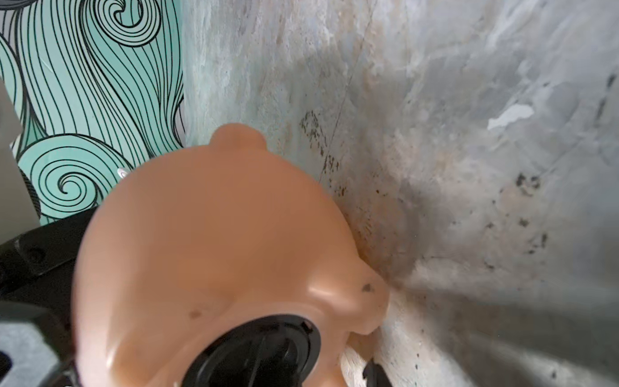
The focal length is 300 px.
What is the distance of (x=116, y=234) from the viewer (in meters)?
0.095

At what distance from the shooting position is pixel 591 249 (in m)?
0.064

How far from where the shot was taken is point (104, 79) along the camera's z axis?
0.571 m

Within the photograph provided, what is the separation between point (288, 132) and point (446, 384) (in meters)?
0.145

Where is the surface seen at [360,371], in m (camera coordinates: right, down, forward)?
(0.024, 0.077, 0.135)

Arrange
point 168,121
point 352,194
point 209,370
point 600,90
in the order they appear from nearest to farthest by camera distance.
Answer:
point 600,90 → point 209,370 → point 352,194 → point 168,121

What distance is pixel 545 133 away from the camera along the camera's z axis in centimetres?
7.2

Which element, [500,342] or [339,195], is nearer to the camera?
[500,342]

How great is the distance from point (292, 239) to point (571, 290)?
0.250 feet

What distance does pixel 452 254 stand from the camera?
0.094 meters

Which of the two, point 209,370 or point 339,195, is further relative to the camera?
point 339,195

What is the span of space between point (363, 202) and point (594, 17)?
8.7 cm

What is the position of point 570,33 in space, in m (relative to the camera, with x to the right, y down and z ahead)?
(0.061, -0.035, 0.068)

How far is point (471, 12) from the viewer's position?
88 millimetres

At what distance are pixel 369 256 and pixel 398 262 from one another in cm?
1.6

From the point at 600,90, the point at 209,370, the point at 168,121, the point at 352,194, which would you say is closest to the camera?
the point at 600,90

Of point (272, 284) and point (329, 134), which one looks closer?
point (272, 284)

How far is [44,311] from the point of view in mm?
92

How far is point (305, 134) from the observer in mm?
173

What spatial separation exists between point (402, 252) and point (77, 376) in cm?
11.2

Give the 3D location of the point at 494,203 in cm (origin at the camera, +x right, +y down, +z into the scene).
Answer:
(5.3, 0.3, 8.3)

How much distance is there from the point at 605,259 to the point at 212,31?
1.242 feet

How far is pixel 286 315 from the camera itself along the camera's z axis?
9.5cm
